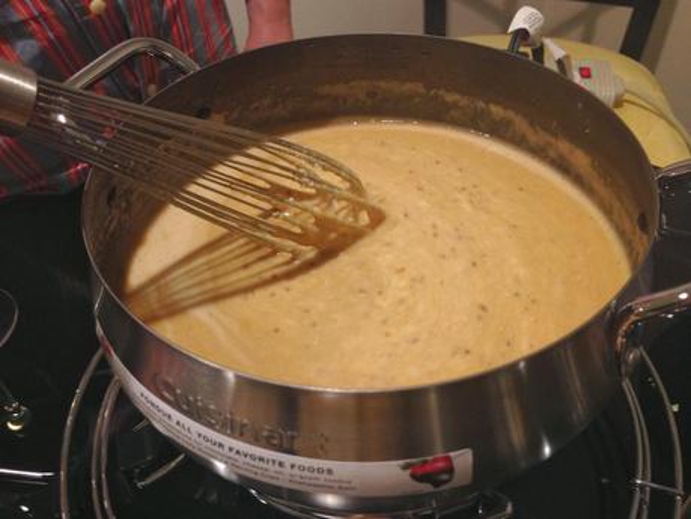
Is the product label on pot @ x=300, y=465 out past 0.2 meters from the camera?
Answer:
Yes.
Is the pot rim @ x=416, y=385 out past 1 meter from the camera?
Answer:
No.
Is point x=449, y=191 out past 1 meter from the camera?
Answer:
No.
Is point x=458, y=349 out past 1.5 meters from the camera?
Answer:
No.
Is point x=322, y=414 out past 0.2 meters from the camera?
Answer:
Yes.
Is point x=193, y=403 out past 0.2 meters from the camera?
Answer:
Yes.
